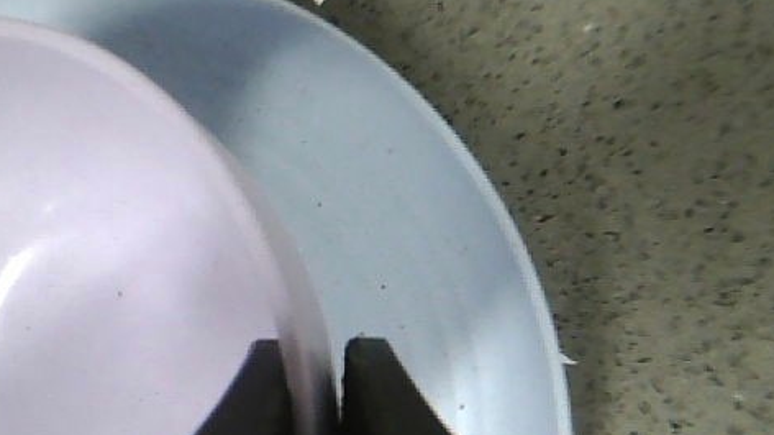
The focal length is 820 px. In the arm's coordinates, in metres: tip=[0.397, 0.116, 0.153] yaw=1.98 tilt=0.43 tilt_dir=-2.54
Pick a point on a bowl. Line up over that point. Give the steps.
Bowl: pixel (48, 271)
Going straight down, the gripper lands at: (328, 402)
Error right in the picture ≈ -0.063 m
Error up in the picture ≈ 0.016 m
Picture right, in the arm's axes = (cos(yaw), sin(yaw)) = (cos(1.98), sin(1.98)) = (-0.398, 0.917)
Picture up, in the arm's axes = (-sin(yaw), cos(yaw)) = (-0.917, -0.398)
Move = error right × picture right + error up × picture up = -0.063 × (-0.398, 0.917) + 0.016 × (-0.917, -0.398) = (0.010, -0.064) m
Goal = tip + move = (0.397, 0.116) + (0.010, -0.064) = (0.407, 0.052) m
Distance to move = √(0.010² + (-0.064)²) = 0.065 m
Lined up before moving (within 0.02 m)? 0.065 ≥ 0.02, so no
